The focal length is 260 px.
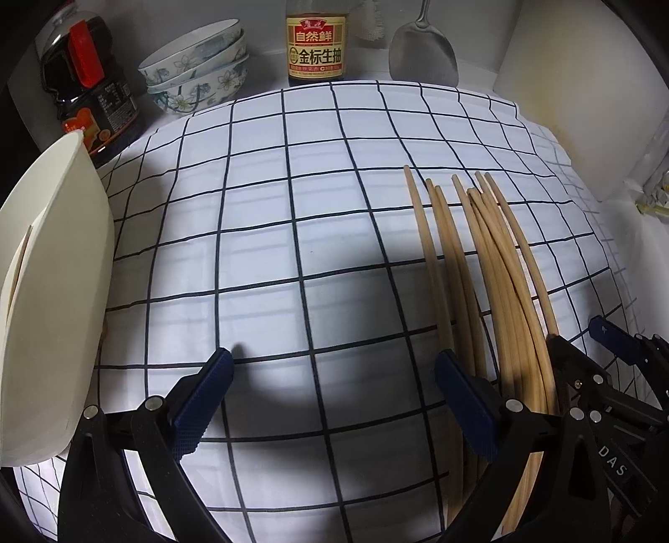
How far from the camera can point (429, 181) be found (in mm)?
168

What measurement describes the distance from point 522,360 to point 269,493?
0.15m

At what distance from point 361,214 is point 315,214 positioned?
0.093ft

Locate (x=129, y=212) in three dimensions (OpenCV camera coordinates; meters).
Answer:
(-0.166, -0.055, 0.155)

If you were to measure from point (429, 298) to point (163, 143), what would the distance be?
259 mm

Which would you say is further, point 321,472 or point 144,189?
point 144,189

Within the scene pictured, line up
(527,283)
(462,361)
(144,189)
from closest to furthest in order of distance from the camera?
(462,361), (527,283), (144,189)

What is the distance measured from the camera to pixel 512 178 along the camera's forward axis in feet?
0.59

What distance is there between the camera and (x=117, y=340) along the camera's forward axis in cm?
11.3

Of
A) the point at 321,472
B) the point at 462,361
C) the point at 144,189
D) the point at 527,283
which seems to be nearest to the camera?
the point at 321,472

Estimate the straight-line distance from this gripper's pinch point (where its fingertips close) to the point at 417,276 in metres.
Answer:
0.06

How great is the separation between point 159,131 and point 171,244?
6.07 inches

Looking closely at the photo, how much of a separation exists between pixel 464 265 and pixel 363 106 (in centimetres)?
16.8

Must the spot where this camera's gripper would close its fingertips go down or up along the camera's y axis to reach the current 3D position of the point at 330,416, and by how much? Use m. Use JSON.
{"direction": "down", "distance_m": 0.028}

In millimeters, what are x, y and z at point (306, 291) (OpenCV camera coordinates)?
(-14, 6, 132)

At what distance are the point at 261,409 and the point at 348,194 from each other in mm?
136

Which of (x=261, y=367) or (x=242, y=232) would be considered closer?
(x=261, y=367)

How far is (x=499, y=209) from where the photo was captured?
160 mm

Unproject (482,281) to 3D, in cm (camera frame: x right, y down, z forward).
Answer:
(8.9, 0.1, 13.6)

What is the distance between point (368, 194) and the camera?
16.1cm

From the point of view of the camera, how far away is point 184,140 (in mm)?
177

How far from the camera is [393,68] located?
0.709ft

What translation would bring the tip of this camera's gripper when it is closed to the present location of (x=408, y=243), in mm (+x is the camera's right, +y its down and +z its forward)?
(44, -56, 15)

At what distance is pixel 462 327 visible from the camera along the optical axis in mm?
123

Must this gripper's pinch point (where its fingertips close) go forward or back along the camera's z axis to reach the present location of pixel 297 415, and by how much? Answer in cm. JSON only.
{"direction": "back", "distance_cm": 2.5}

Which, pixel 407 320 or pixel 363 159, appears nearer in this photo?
pixel 407 320

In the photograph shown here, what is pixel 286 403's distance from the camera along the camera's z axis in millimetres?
108
